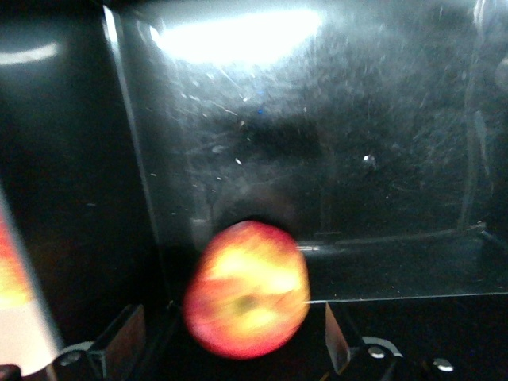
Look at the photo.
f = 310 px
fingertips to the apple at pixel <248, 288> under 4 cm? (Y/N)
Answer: Y.
